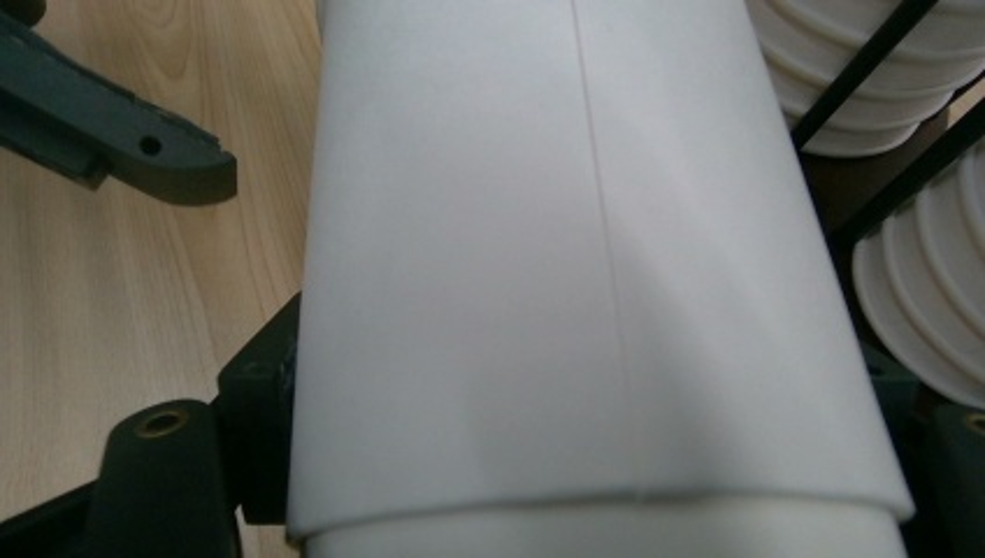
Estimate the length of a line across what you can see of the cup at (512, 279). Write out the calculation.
True span: about 7.4 cm
Edge pixels: (305, 279), (835, 279)
Span in the image = 835 - 305 = 530 px
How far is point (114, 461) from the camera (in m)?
0.06
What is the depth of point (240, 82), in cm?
22.1
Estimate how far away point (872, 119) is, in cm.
16.5
